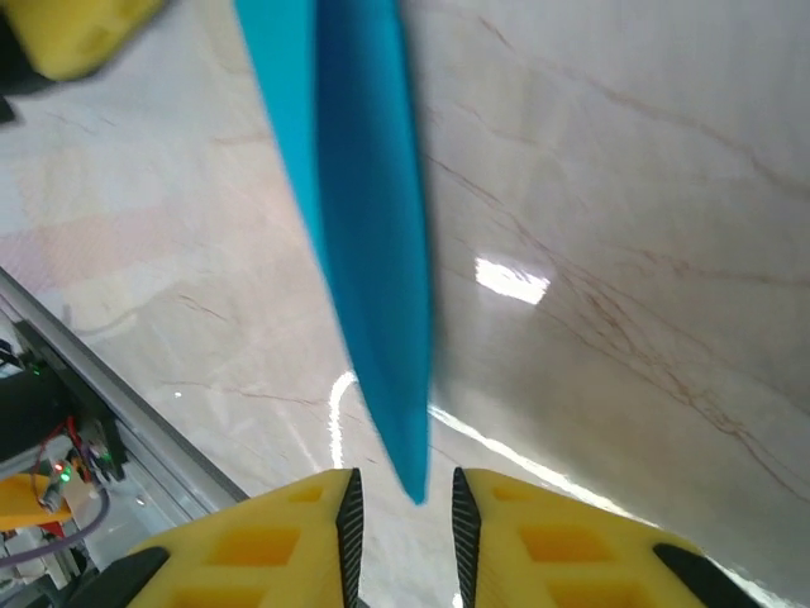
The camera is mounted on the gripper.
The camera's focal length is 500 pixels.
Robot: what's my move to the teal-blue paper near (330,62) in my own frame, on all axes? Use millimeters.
left by 14, then up by 72, then forward by 31
